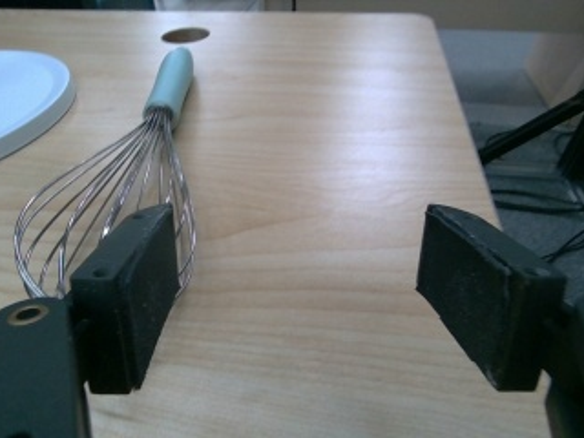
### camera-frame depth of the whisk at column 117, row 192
The distance from the camera to the whisk at column 117, row 192 is 0.213 m.

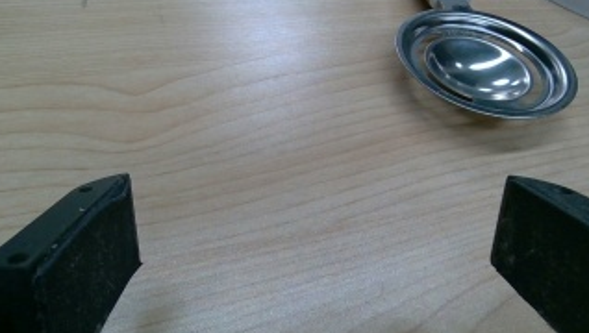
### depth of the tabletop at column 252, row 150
The distance from the camera to the tabletop at column 252, row 150 is 0.147 m.

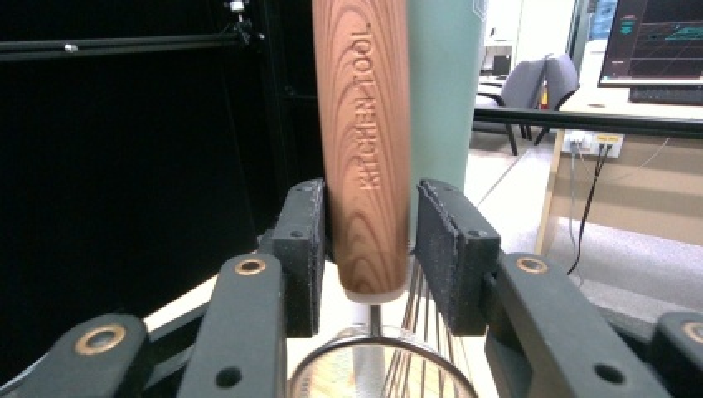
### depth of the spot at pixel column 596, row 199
The distance from the camera to the spot at pixel column 596, row 199 is 1.310 m.

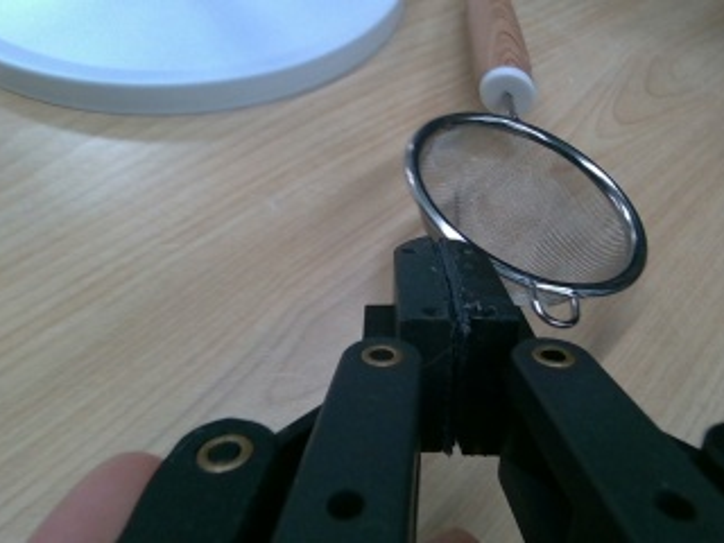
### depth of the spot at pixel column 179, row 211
The distance from the camera to the spot at pixel column 179, row 211 is 0.156 m.

